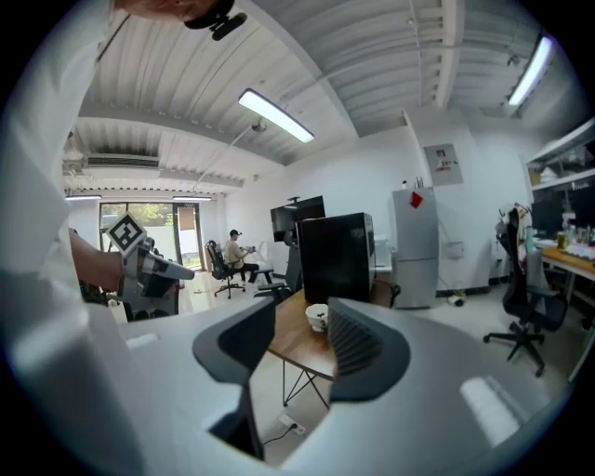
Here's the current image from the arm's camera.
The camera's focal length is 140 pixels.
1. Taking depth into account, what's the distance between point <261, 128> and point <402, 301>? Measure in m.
About 2.754 metres.
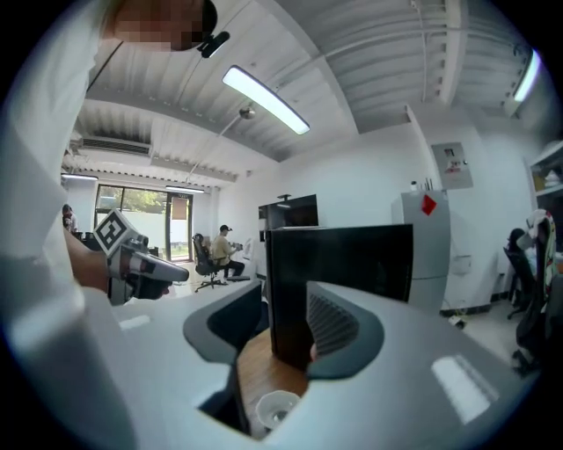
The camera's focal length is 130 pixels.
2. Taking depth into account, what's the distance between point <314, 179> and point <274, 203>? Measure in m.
About 0.812 metres.
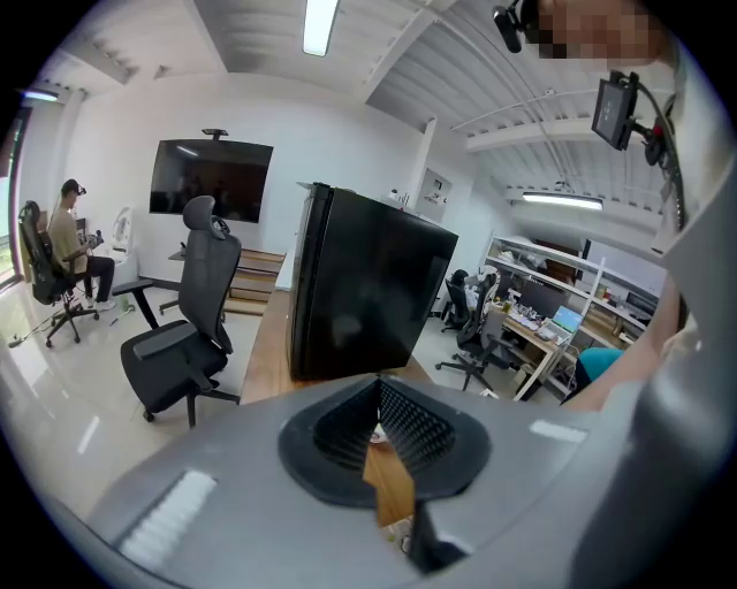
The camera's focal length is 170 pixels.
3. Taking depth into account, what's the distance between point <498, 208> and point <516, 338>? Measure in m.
About 2.425 metres.
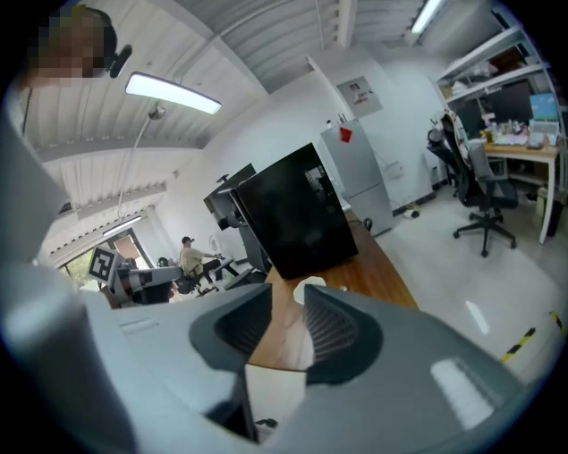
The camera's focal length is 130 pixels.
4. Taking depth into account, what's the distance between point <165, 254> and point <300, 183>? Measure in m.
About 4.884 metres.
